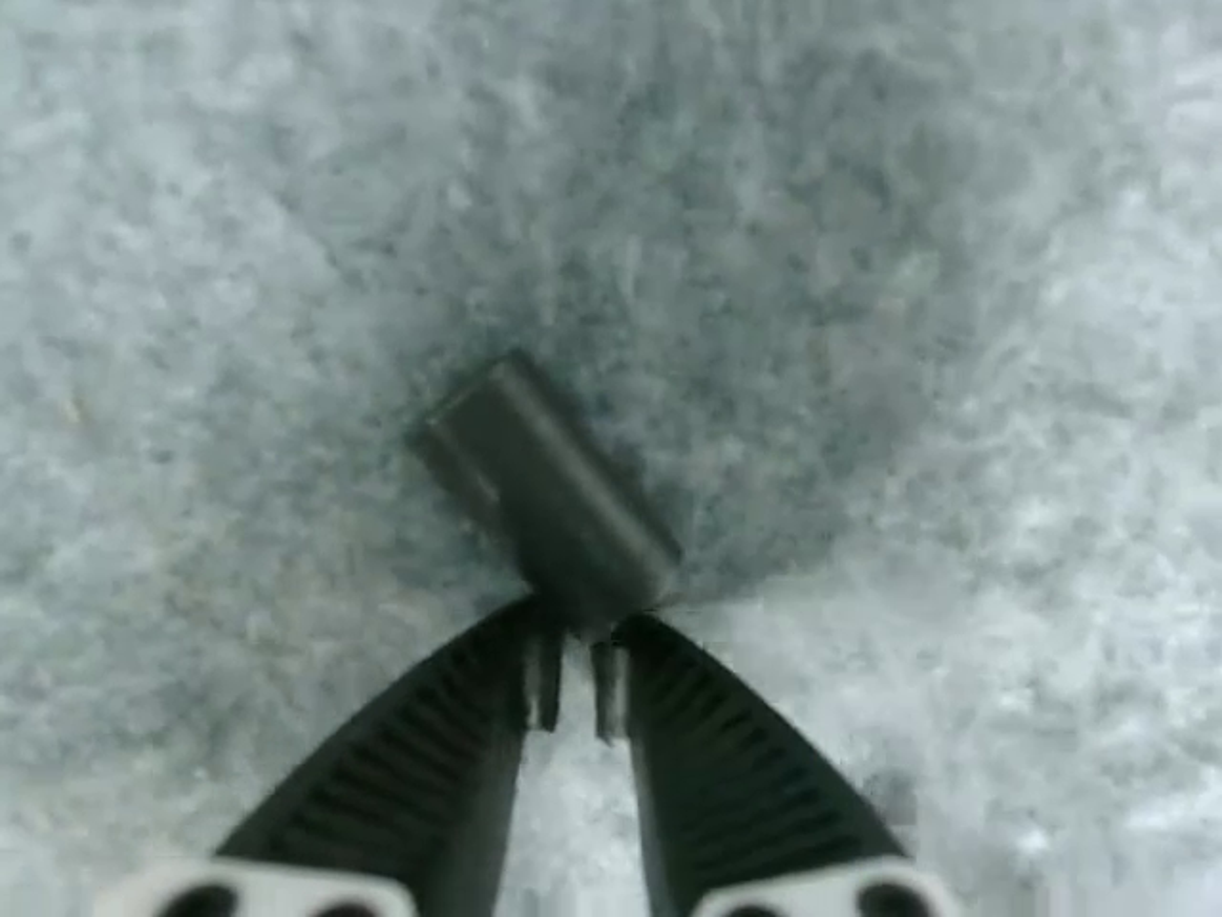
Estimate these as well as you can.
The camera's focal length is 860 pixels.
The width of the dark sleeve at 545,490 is 1.7 centimetres.
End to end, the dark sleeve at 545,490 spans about 3.5 centimetres.
